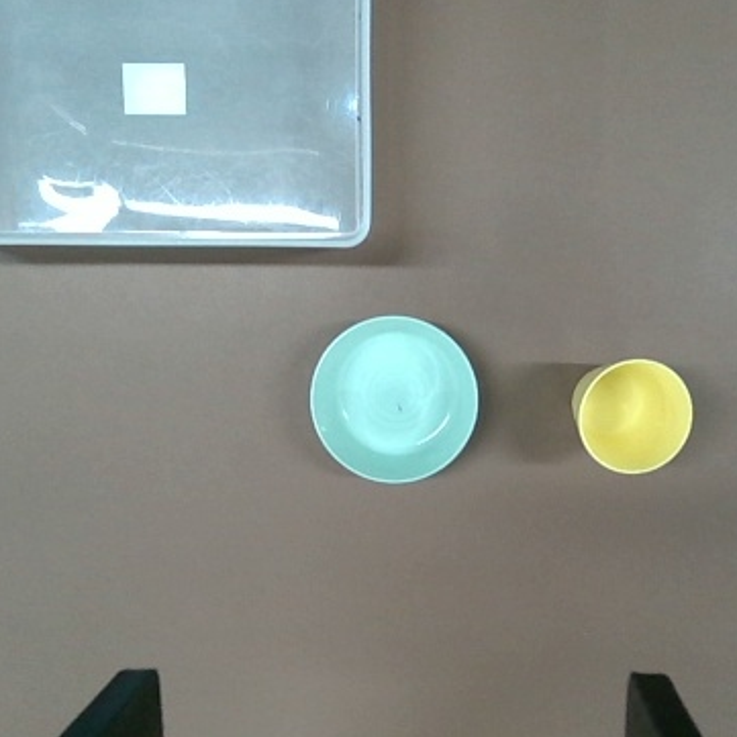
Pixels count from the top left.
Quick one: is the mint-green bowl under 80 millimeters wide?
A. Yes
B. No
B
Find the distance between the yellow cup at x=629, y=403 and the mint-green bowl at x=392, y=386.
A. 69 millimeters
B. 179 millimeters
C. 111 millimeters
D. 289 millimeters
B
